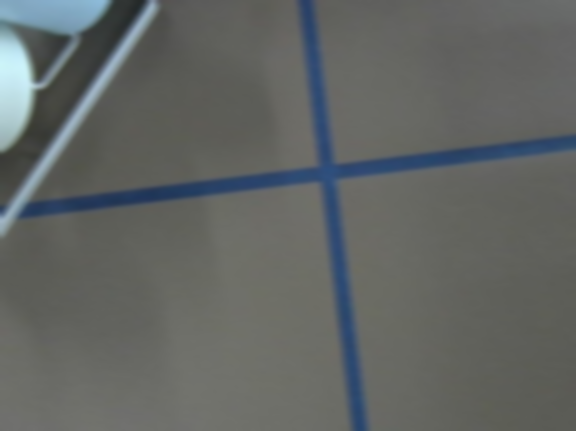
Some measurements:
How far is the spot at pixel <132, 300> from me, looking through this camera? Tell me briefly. Estimated at 14.3 in.
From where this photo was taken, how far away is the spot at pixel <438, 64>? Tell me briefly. Somewhere near 14.6 in.
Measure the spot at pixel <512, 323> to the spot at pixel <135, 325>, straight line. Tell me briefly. Roughly 9.7 in.
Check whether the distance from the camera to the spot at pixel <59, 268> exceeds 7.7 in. Yes
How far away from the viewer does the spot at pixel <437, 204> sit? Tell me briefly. I'd say 14.4 in.
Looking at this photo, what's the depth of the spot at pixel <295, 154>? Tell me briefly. Somewhere near 14.5 in.
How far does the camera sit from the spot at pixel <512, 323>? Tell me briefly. Estimated at 14.3 in.
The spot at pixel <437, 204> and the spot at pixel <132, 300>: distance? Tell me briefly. Around 8.3 in, point to point.
